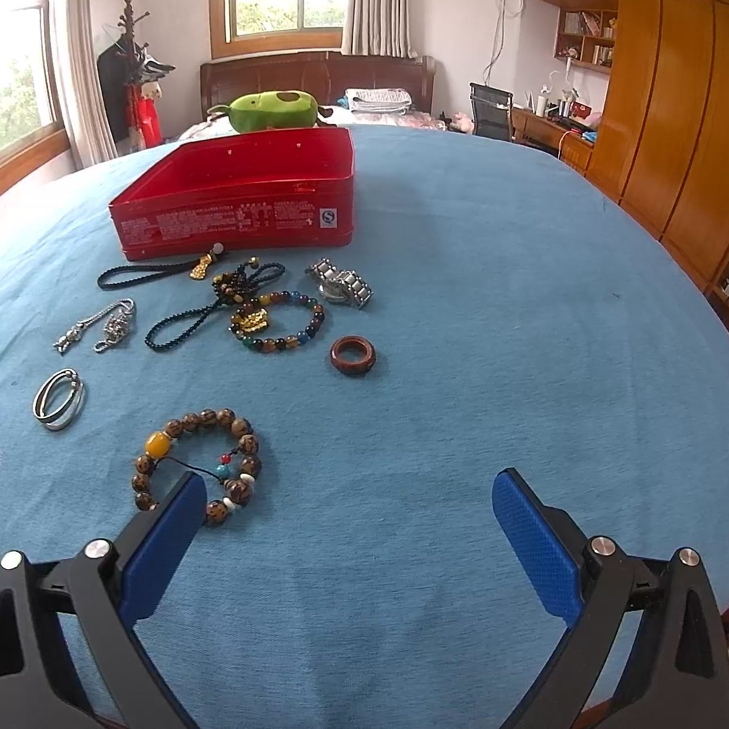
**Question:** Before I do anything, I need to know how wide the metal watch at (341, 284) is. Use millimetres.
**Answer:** 27 mm

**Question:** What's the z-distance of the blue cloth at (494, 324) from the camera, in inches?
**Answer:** 10.3 in

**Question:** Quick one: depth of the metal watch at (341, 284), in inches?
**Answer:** 10.2 in

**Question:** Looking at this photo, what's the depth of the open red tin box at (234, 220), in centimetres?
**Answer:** 29.5 cm

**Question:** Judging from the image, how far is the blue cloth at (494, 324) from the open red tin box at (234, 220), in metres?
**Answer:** 0.245 m

